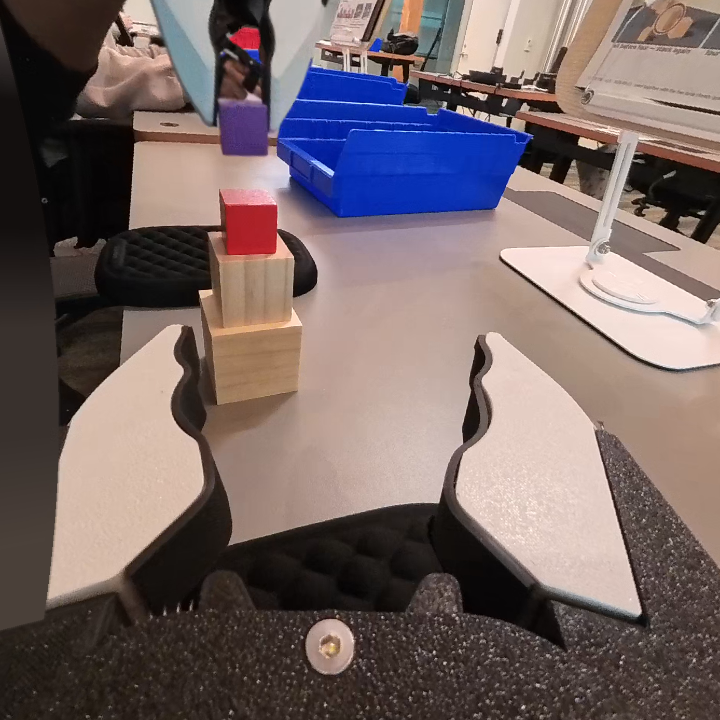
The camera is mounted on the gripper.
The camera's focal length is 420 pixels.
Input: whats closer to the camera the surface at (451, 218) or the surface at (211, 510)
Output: The surface at (211, 510).
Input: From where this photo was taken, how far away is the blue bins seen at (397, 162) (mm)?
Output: 508 mm.
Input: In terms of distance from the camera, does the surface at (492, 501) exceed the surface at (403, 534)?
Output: Nope.
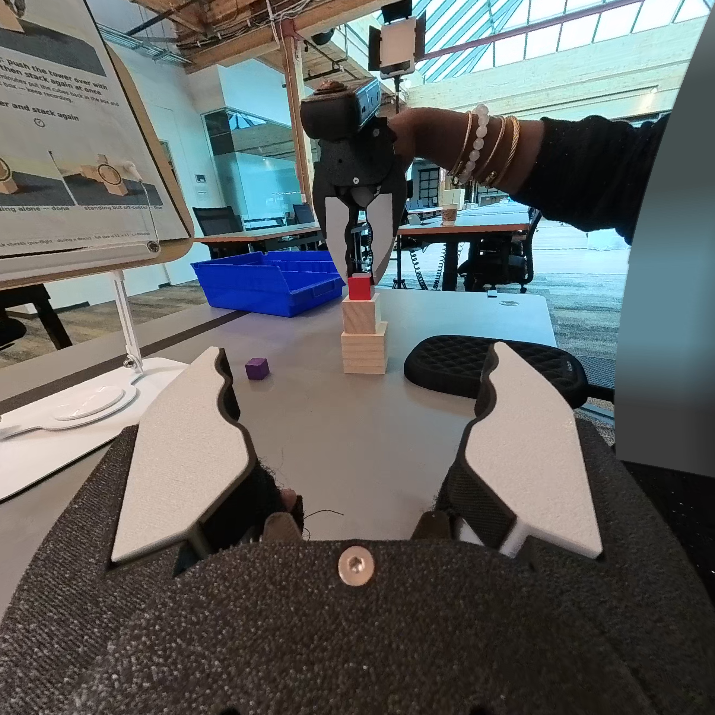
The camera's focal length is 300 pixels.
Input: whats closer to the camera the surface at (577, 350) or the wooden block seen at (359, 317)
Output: The wooden block seen at (359, 317).
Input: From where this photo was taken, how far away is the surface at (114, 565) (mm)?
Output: 54 mm.
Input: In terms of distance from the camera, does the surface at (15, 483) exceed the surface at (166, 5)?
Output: Nope.
